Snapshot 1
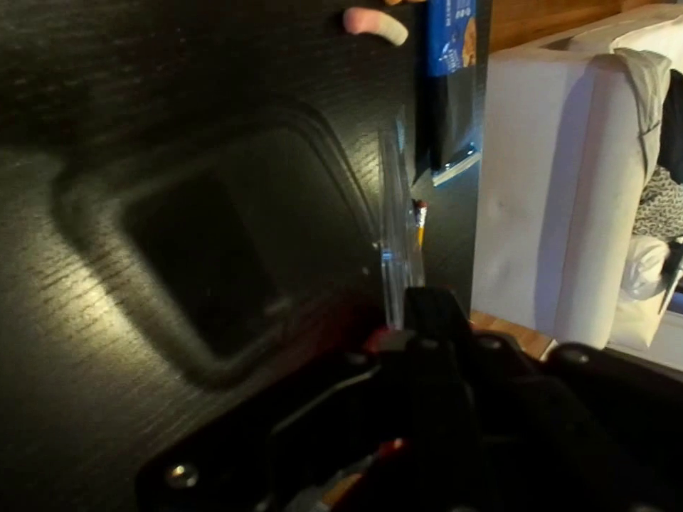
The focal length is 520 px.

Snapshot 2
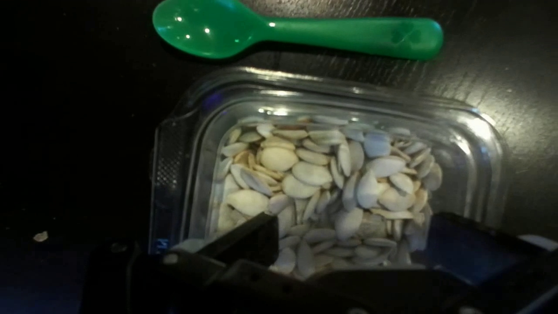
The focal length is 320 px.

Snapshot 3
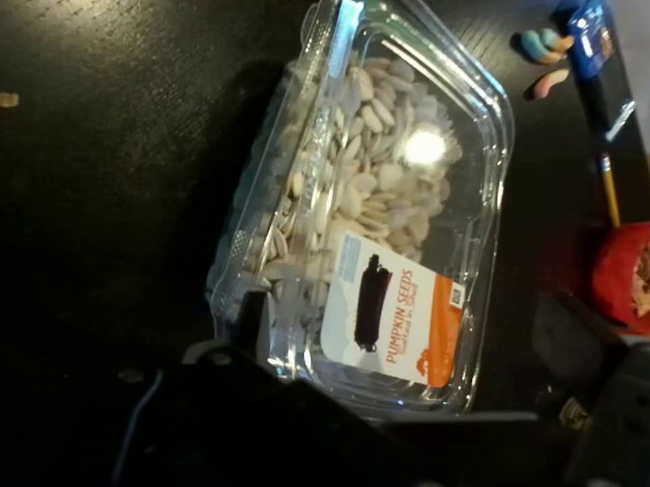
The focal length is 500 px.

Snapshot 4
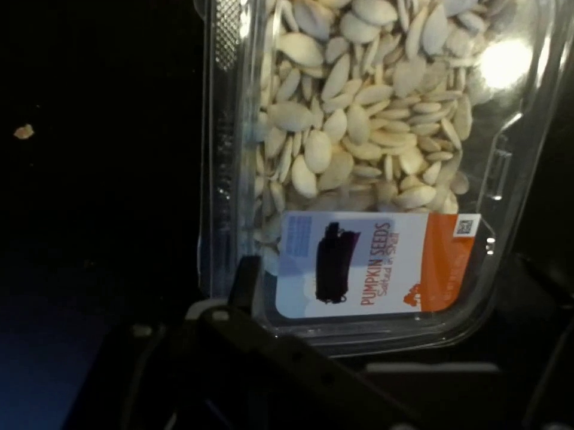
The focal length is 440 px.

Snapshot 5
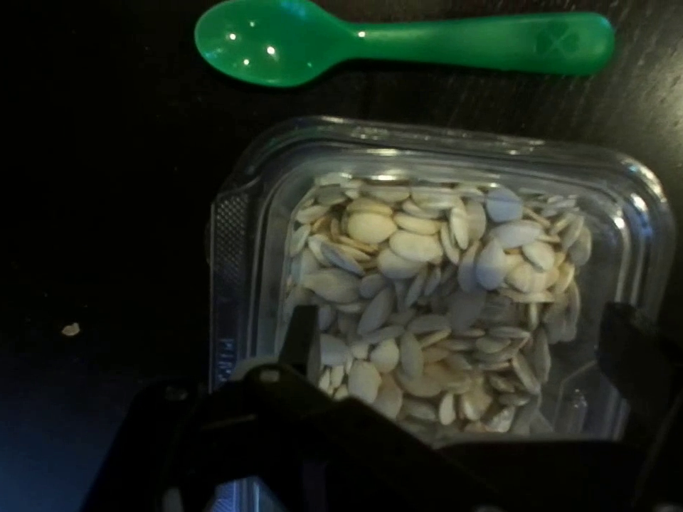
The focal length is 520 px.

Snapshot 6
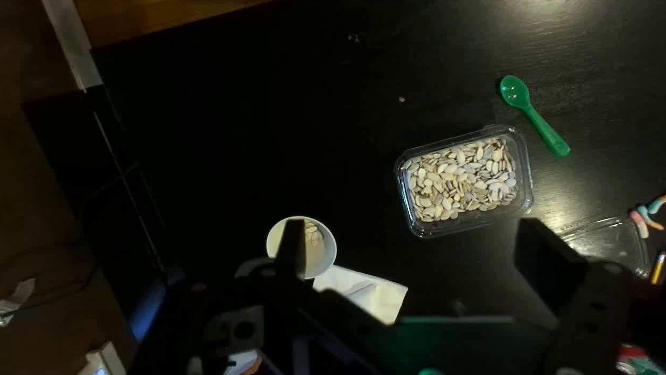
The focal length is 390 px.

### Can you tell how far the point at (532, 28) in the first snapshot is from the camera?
228.7 centimetres.

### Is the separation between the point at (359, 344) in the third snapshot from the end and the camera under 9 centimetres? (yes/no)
No

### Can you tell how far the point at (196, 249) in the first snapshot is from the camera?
22.8 centimetres from the camera.

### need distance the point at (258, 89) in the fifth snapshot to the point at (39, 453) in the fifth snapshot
I get 21.7 centimetres.

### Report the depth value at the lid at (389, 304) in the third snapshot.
It's roughly 22.8 centimetres from the lens.

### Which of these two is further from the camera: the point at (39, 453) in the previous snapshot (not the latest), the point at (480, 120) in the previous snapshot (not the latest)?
The more distant is the point at (39, 453) in the previous snapshot (not the latest).

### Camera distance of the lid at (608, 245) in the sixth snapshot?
Estimated at 63.5 centimetres.

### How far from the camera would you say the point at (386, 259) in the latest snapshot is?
69.2 centimetres, roughly.

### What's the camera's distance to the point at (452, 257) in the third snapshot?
The camera is 28.6 centimetres from the point at (452, 257) in the third snapshot.

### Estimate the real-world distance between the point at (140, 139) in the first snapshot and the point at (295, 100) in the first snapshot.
Straight line: 8.4 centimetres.

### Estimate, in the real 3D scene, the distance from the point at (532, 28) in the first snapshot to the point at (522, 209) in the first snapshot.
About 91.2 centimetres.

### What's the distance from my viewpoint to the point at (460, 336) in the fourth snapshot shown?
About 22.3 centimetres.

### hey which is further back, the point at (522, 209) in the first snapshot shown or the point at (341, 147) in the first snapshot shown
Farther: the point at (522, 209) in the first snapshot shown

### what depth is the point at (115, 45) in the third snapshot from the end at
It's 19.9 centimetres away.

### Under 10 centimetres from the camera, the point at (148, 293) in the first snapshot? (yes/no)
No

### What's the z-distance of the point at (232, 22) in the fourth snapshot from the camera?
It's 16.9 centimetres away.

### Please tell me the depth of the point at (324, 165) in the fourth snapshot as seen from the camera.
It's 20.8 centimetres away.

